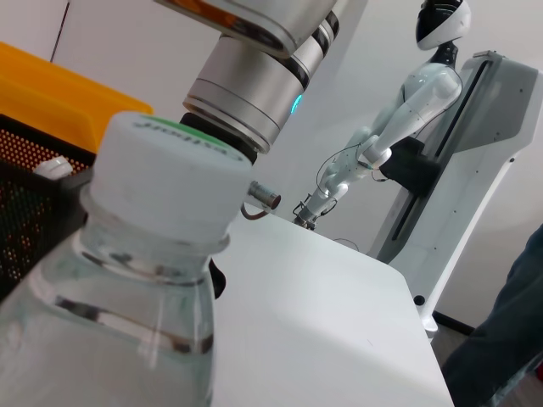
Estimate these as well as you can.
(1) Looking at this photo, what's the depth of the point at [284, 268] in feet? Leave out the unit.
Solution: 1.9
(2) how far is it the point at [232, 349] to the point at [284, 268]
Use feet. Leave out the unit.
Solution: 0.7
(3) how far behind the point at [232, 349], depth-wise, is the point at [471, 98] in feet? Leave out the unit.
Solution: 4.8
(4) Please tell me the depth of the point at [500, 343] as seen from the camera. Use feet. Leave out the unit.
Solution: 4.2
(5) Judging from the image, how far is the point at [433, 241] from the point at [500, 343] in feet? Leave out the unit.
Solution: 2.1
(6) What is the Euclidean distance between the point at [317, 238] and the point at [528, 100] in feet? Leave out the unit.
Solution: 4.5
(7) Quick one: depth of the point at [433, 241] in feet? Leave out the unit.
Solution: 6.2
